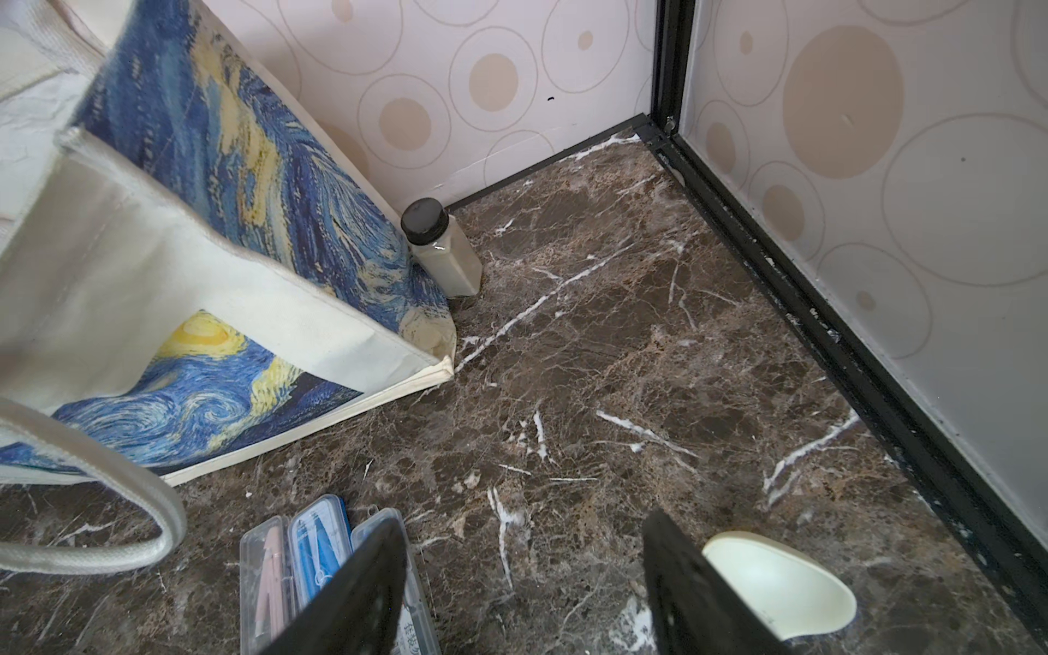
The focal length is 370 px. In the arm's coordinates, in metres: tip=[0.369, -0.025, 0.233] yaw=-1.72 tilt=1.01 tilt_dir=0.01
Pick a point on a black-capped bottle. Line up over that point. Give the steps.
Black-capped bottle: at (443, 249)
Spot straight below the gripper: (595, 546)
Offset right in the image ~ -0.111 m
Offset up in the image ~ 0.222 m
Image right, in the arm's axes = (cos(yaw), sin(yaw)) = (cos(-1.72), sin(-1.72)) = (-0.149, -0.989)
Image up, in the arm's axes = (-sin(yaw), cos(yaw)) = (0.989, -0.149)
Move = offset right * image right + offset up * image up = -0.111 * (-0.149, -0.989) + 0.222 * (0.989, -0.149) = (0.236, 0.077) m
Target = tip + move = (0.369, -0.025) + (0.236, 0.077) = (0.605, 0.052) m
Length of the move = sqrt(0.236**2 + 0.077**2) = 0.248 m
Lined up to begin with (within 0.02 m)? 0.248 >= 0.02, so no
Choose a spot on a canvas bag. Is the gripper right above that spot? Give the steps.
Canvas bag: at (113, 271)
Spot straight below the gripper: (595, 546)
Offset right in the image ~ -0.168 m
Offset up in the image ~ 0.088 m
Image right, in the arm's axes = (cos(yaw), sin(yaw)) = (cos(-1.72), sin(-1.72)) = (-0.149, -0.989)
Image up, in the arm's axes = (-sin(yaw), cos(yaw)) = (0.989, -0.149)
Move = offset right * image right + offset up * image up = -0.168 * (-0.149, -0.989) + 0.088 * (0.989, -0.149) = (0.112, 0.153) m
Target = tip + move = (0.369, -0.025) + (0.112, 0.153) = (0.481, 0.128) m
Length of the move = sqrt(0.112**2 + 0.153**2) = 0.190 m
Lined up (within 0.02 m)? 0.190 >= 0.02, so no
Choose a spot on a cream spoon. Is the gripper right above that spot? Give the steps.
Cream spoon: at (776, 585)
Spot straight below the gripper: (595, 546)
Offset right in the image ~ 0.109 m
Offset up in the image ~ -0.019 m
Image right, in the arm's axes = (cos(yaw), sin(yaw)) = (cos(-1.72), sin(-1.72)) = (-0.149, -0.989)
Image up, in the arm's axes = (-sin(yaw), cos(yaw)) = (0.989, -0.149)
Move = offset right * image right + offset up * image up = 0.109 * (-0.149, -0.989) + (-0.019) * (0.989, -0.149) = (-0.035, -0.105) m
Target = tip + move = (0.369, -0.025) + (-0.035, -0.105) = (0.334, -0.130) m
Length of the move = sqrt((-0.035)**2 + (-0.105)**2) = 0.111 m
Lined up (within 0.02 m)? 0.111 >= 0.02, so no
